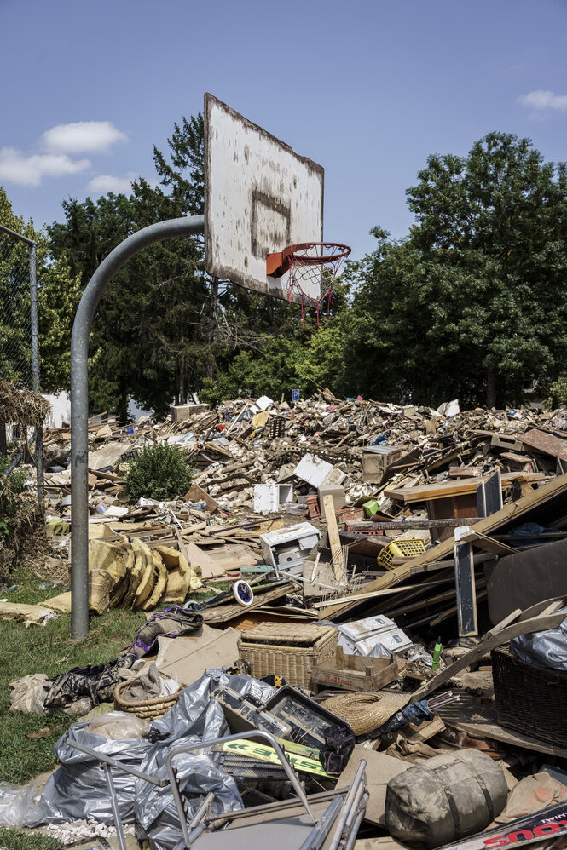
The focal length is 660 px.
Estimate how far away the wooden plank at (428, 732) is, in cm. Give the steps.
Endpoints: (406, 738), (445, 725)
Actual size ≈ 25.4 cm
Size in pixels = √((445 - 406)² + (738 - 725)²) = 41 px
Depth = focal length × actual size / size in pixels = 660 × 25.4 / 41 = 408.9 cm
